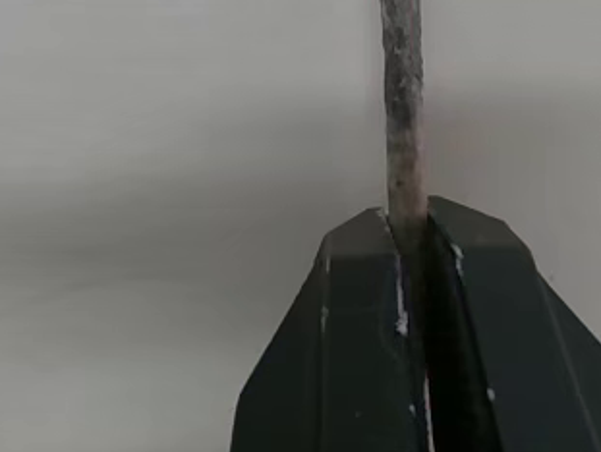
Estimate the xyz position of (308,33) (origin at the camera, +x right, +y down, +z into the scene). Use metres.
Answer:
(0.001, -0.026, 0.101)

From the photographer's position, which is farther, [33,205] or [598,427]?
[33,205]

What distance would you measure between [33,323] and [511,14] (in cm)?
7.7

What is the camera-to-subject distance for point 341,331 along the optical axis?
0.222 feet

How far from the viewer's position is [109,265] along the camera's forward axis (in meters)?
0.103

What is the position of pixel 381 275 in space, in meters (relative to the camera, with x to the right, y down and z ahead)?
(0.008, 0.005, 0.073)

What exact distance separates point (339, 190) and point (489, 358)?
4.0cm

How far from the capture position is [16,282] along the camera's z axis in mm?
104

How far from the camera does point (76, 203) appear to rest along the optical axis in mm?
103

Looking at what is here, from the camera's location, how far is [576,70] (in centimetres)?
10.2

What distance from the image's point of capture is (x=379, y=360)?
0.065 metres

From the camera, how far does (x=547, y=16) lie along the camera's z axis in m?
0.102

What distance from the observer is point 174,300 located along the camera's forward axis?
103 mm

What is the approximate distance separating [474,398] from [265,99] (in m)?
0.053

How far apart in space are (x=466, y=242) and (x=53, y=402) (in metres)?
0.061

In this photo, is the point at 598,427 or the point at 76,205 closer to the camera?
the point at 598,427

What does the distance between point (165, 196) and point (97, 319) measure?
0.74 inches

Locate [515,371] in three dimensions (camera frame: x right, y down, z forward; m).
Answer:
(0.018, 0.012, 0.064)

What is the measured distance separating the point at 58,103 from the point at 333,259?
4.9 centimetres

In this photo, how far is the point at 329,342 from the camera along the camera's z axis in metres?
0.067
